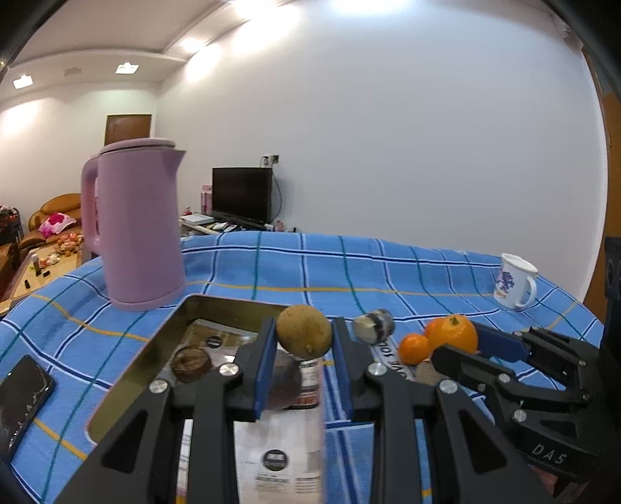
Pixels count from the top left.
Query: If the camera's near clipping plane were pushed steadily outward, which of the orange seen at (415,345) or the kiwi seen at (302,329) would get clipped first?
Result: the kiwi
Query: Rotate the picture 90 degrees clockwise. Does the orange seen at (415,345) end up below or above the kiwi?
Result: below
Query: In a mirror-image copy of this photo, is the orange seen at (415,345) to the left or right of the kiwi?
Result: left
